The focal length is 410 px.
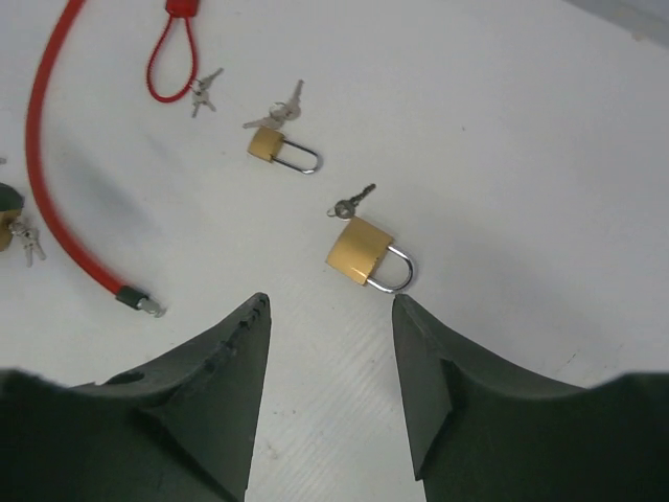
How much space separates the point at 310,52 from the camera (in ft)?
1.354

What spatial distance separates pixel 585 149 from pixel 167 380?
1.193ft

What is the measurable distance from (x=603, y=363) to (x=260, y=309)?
0.281 metres

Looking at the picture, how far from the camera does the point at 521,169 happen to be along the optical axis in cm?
33.8

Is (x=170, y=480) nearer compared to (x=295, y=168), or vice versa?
(x=170, y=480)

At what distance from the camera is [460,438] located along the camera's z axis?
70 millimetres

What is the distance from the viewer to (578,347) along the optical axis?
30.0cm

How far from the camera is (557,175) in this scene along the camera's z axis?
330 mm

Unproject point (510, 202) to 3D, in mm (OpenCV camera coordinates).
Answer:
(144, -42, 334)

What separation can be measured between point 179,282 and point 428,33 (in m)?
0.338

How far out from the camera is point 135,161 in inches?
17.28

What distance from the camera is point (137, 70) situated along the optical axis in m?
0.466

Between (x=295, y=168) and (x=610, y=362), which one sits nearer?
(x=610, y=362)

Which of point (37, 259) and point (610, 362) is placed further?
point (37, 259)

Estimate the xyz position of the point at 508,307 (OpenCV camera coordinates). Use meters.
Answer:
(0.135, 0.042, 0.318)

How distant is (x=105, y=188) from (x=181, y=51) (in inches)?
6.93

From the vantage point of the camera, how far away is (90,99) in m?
0.475

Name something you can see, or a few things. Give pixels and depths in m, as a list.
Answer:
- brass padlock (366, 253): 0.339 m
- long-shackle padlock (280, 147): 0.395 m
